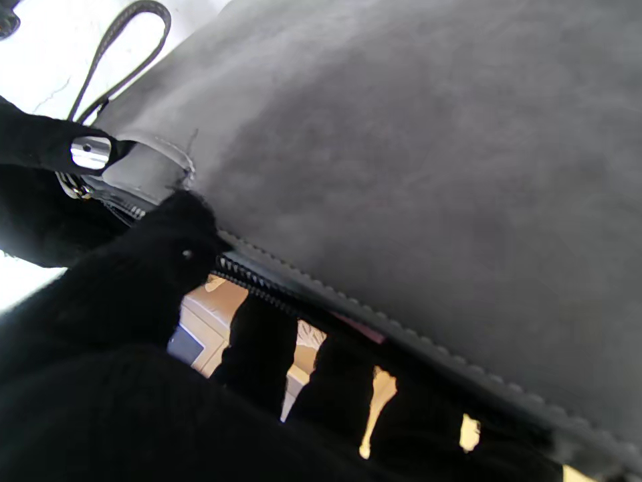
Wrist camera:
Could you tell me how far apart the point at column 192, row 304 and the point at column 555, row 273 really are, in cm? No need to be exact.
The segment joining the point at column 192, row 304 and the point at column 555, row 273 has a length of 88cm.
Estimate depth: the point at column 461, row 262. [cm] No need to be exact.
From the lens, the point at column 461, row 262 is about 9cm away.
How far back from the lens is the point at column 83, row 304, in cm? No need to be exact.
The camera sees the point at column 83, row 304 at a depth of 6cm.
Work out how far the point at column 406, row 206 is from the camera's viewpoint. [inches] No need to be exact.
The distance between the lens and the point at column 406, row 206 is 4in.
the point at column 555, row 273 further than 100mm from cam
no
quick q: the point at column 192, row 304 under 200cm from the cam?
yes
